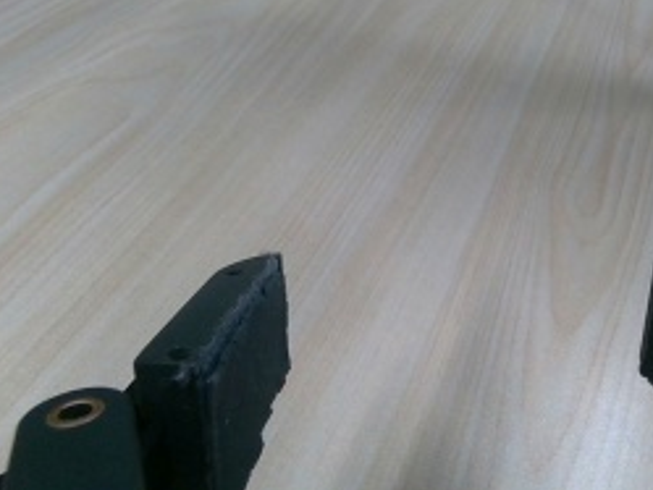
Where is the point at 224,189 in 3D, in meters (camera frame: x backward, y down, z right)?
(-0.189, -0.017, -0.032)

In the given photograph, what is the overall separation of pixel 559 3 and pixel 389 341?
228mm

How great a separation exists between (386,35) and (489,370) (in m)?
0.165

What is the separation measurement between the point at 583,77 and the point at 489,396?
170 mm

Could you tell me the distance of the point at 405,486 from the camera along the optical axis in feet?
0.430

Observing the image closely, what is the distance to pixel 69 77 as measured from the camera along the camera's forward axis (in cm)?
21.9

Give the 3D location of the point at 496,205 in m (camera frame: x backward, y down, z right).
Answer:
(-0.190, -0.014, 0.059)

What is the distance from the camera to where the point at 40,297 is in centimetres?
16.1

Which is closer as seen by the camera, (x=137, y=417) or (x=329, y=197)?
(x=137, y=417)

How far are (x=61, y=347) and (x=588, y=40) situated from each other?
0.257 m

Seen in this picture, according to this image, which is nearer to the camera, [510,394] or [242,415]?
[242,415]

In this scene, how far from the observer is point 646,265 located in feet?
0.577

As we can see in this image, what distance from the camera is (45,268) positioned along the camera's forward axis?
6.58 inches

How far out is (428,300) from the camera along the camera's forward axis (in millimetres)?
165

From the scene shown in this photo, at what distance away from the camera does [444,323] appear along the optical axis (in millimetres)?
160

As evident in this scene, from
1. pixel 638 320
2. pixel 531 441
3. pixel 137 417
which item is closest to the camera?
pixel 137 417

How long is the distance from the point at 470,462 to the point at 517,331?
0.139 ft

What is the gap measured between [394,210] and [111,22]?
0.473ft

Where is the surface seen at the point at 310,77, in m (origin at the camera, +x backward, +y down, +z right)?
(-0.230, -0.066, -0.005)

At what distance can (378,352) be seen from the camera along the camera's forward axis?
0.153 metres

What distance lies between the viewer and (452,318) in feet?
0.528

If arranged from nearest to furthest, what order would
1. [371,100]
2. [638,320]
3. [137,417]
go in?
1. [137,417]
2. [638,320]
3. [371,100]

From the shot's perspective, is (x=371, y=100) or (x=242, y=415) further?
(x=371, y=100)
